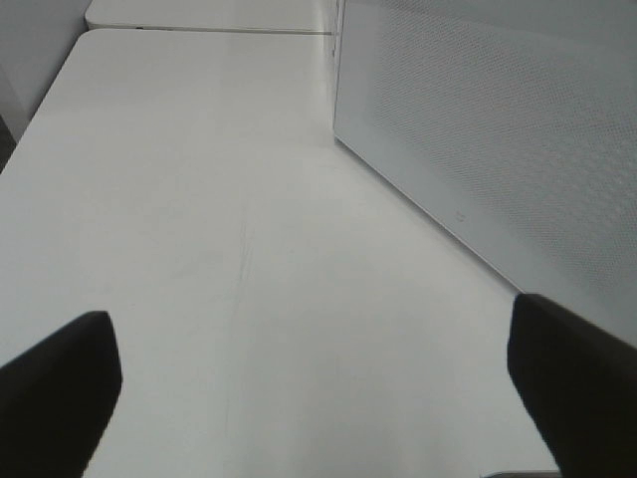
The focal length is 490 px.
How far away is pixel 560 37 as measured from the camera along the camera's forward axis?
0.301 meters

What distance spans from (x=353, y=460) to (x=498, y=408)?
0.367 feet

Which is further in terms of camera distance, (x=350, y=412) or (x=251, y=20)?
(x=251, y=20)

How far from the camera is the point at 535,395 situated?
111 millimetres

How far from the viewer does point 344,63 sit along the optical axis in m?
0.481

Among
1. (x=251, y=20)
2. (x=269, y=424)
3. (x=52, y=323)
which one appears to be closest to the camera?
(x=269, y=424)

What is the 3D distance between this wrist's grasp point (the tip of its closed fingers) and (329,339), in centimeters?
27.5

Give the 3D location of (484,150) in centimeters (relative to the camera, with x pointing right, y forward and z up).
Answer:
(13.1, 38.6, 5.2)

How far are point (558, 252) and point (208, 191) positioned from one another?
0.320 m

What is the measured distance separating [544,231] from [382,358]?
6.11 inches

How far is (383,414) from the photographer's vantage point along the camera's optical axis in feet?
1.146

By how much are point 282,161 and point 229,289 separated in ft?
0.561

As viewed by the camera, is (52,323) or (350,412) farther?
(52,323)

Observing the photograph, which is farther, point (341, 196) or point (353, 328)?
point (341, 196)

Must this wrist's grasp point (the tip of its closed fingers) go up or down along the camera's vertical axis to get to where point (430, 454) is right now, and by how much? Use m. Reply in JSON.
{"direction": "down", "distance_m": 0.128}

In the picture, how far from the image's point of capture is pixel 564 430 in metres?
0.100

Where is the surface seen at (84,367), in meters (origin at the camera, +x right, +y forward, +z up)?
(-0.049, 0.104, -0.032)

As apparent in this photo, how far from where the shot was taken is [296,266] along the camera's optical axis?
0.435 m

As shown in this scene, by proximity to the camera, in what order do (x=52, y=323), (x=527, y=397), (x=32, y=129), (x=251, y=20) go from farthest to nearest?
(x=251, y=20) → (x=32, y=129) → (x=52, y=323) → (x=527, y=397)

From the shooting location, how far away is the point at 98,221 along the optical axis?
1.516 ft

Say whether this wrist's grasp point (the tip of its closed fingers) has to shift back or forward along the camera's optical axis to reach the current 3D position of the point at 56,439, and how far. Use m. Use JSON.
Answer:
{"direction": "back", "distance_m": 0.027}

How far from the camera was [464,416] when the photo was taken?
351 millimetres

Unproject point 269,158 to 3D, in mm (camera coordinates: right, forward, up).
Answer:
(-52, 533, 63)

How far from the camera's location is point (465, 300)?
16.45 inches

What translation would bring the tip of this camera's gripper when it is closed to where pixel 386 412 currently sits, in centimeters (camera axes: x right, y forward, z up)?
(5.0, 23.0, -10.7)

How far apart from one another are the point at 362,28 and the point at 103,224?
0.975 ft

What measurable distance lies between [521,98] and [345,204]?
200 mm
